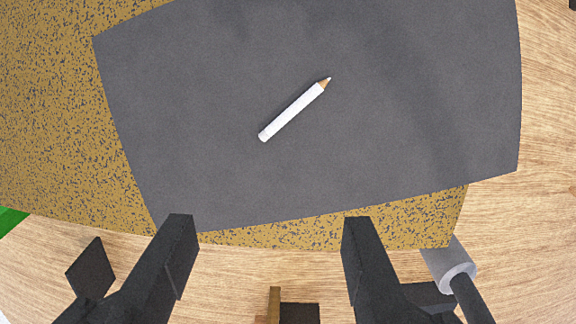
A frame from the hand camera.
Q1. sideways offset the marker near [292, 110] vs gripper
A1. Right: 12 millimeters.

Q2. sideways offset the point at [459, 137] vs gripper
a) left: 264 millimeters
b) right: 264 millimeters
A2. b

Q3. sideways offset the point at [480, 64] vs gripper
a) left: 285 millimeters
b) right: 285 millimeters
A3. b

